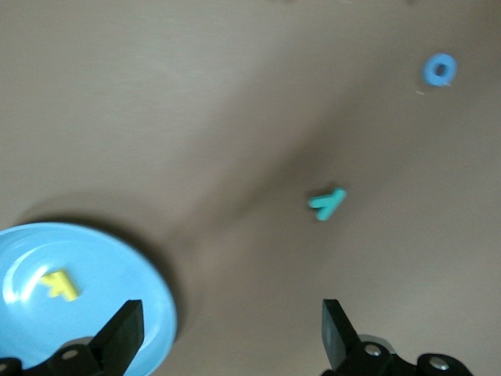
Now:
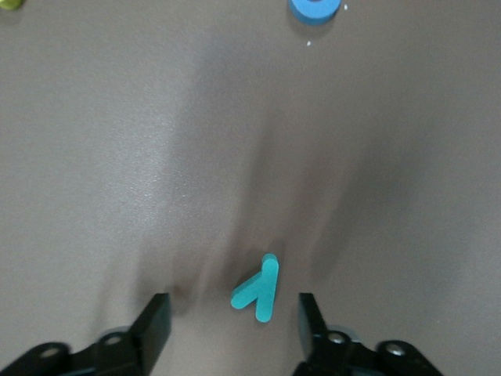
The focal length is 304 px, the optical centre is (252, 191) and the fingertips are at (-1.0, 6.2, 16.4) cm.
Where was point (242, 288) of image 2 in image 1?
[318, 198]
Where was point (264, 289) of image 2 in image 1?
[331, 204]
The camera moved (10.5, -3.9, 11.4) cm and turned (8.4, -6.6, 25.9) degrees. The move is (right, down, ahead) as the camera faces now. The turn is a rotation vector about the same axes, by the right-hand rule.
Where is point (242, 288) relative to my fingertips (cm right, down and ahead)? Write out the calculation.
Same point in image 1: (318, 198)
Lens distortion: small
Corrected for the turn = (318, 198) rotated by (-8.4, 6.6, -25.9) degrees = (362, 204)
Shift in x = 362 − 242 = 120 px
Pixels from centre = 362 − 252 = 110 px
Depth = (focal length × move right − pixels from centre × move ahead) ÷ shift = (304 × 10.5 − 110 × 11.4) ÷ 120 = (3192 − 1254) ÷ 120 = 1938 ÷ 120 = 16.1 cm
Right of the camera = (x − centre x) × depth ÷ focal length = (242 − 252) × 16.1 ÷ 304 = -0.5 cm
Down from the camera = (y − centre y) × depth ÷ focal length = (288 − 191) × 16.1 ÷ 304 = 5.1 cm
Offset = (right, down, depth) − fingertips = (-0.5, 5.1, 16.1) − (-1.0, 6.2, 16.4) = (0.5, -1.1, -0.3) cm
If I closed now, would that point be between the fingertips? maybe
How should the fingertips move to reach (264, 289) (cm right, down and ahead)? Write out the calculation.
Same point in image 1: (331, 204)
Lens distortion: small
Corrected for the turn = (331, 204) rotated by (-8.4, 6.6, -25.9) degrees = (377, 203)
Shift in x = 377 − 264 = 113 px
Pixels from centre = 377 − 252 = 125 px
Depth = (focal length × move right − pixels from centre × move ahead) ÷ shift = (304 × 10.5 − 125 × 11.4) ÷ 113 = (3192 − 1425) ÷ 113 = 1767 ÷ 113 = 15.6 cm
Right of the camera = (x − centre x) × depth ÷ focal length = (264 − 252) × 15.6 ÷ 304 = 0.6 cm
Down from the camera = (y − centre y) × depth ÷ focal length = (289 − 191) × 15.6 ÷ 304 = 5.0 cm
Offset = (right, down, depth) − fingertips = (0.6, 5.0, 15.6) − (-1.0, 6.2, 16.4) = (1.6, -1.2, -0.8) cm
If I closed now, would that point be between the fingertips? maybe
